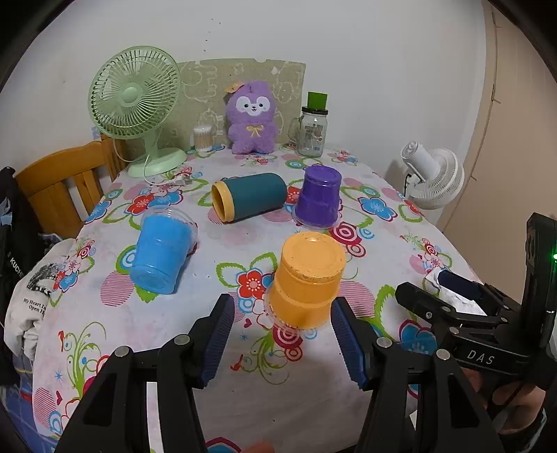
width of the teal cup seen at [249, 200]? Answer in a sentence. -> In reality, the teal cup seen at [249, 200] is 6.3 cm wide.
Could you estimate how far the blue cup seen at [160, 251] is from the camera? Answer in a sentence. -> The depth of the blue cup seen at [160, 251] is 19.6 cm.
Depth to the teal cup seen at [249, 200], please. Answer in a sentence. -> From where the picture was taken, the teal cup seen at [249, 200] is about 30.1 cm away.
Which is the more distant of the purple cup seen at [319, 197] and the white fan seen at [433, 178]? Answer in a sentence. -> Between the purple cup seen at [319, 197] and the white fan seen at [433, 178], the one lying at greater depth is the white fan.
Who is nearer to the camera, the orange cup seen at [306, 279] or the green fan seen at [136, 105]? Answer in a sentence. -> Depth-wise, of the orange cup seen at [306, 279] and the green fan seen at [136, 105], the nearer is the orange cup.
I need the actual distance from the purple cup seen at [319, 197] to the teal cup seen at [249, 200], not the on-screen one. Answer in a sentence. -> The Euclidean distance from the purple cup seen at [319, 197] to the teal cup seen at [249, 200] measures 9.9 cm.
